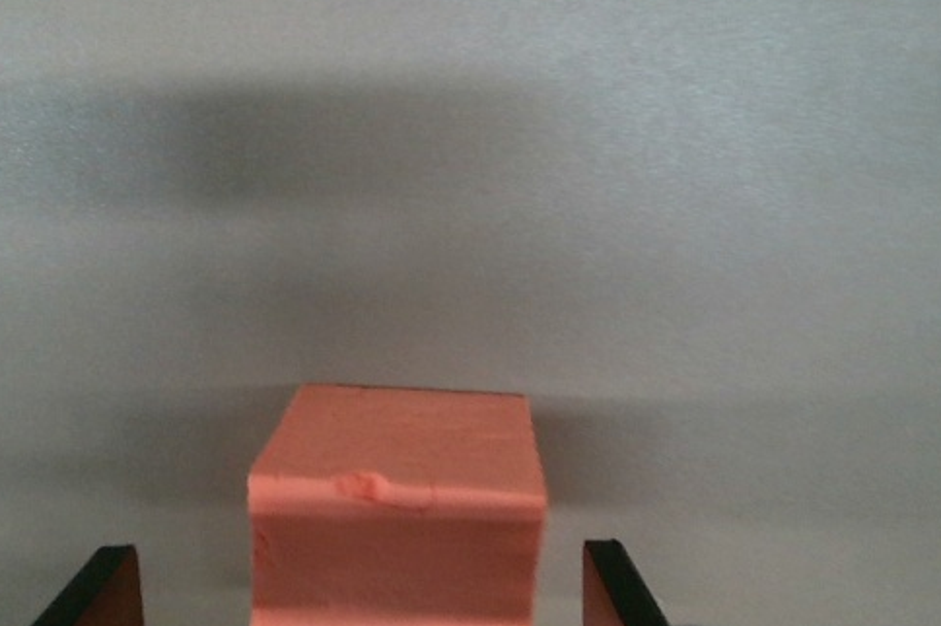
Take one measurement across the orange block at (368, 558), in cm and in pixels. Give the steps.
Actual size ≈ 6.0 cm
Edges: (253, 549), (534, 571)
Apparent size = √((534 − 253)² + (571 − 549)²) = 282 px
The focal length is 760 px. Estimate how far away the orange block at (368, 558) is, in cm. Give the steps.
Distance from the camera = focal length × actual size / apparent size = 760 × 6.0 / 282 = 16.2 cm
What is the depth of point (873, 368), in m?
0.195
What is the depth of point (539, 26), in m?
0.186
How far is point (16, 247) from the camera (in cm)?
21.0
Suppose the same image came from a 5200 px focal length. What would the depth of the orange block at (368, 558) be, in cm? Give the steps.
Distance from the camera = focal length × actual size / apparent size = 5200 × 6.0 / 282 = 110.6 cm
